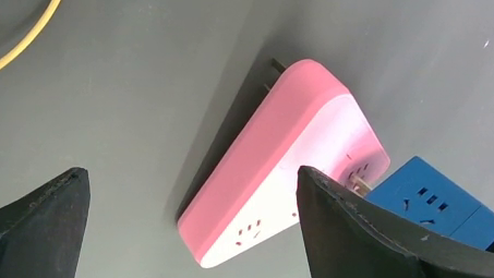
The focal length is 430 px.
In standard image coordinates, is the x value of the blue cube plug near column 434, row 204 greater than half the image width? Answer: Yes
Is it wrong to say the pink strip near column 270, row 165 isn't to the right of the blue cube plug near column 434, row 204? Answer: No
